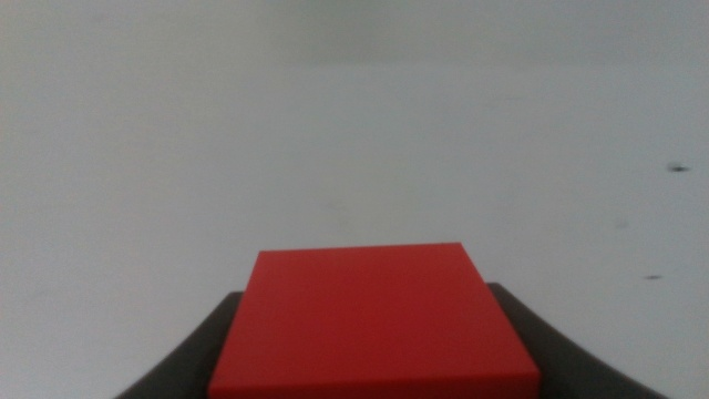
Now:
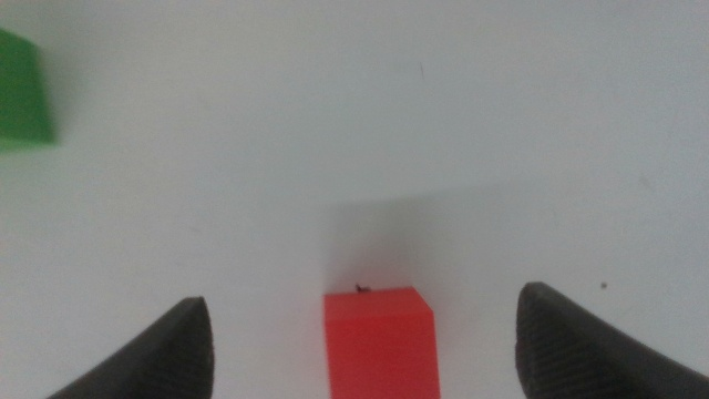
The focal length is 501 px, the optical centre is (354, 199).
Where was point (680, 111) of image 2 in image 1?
out of view
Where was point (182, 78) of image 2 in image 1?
out of view
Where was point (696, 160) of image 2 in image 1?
out of view
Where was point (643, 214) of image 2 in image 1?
out of view
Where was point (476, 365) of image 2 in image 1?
out of view
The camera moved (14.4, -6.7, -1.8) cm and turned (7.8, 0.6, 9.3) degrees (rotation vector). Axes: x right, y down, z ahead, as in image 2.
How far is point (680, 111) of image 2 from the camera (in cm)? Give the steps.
In image 1: out of view, so can't triangulate
Depth ~ 26.0 cm
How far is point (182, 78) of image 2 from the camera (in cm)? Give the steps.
In image 1: out of view, so can't triangulate
Depth ~ 23.9 cm
